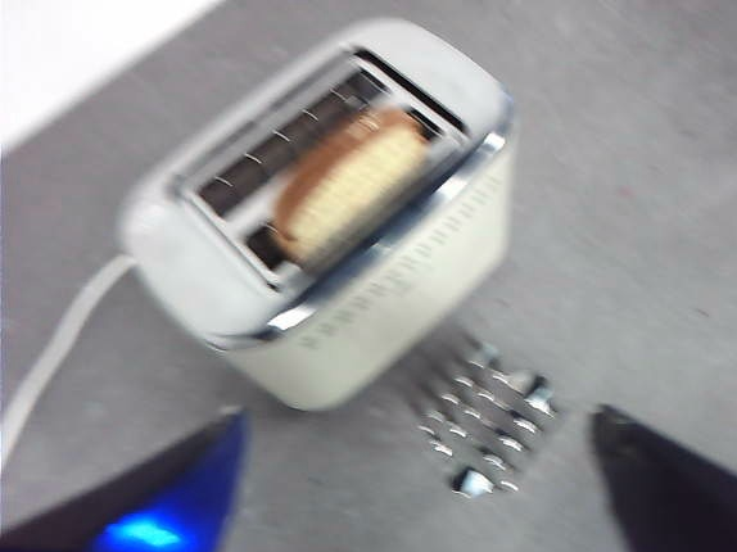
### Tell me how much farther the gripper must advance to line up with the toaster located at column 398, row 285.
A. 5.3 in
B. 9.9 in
B

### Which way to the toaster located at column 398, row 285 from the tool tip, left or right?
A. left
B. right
A

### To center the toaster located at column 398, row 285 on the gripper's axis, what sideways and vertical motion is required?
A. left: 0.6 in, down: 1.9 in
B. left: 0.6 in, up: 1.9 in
A

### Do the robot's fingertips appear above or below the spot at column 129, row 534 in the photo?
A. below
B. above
B

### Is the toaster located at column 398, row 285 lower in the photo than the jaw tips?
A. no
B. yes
A

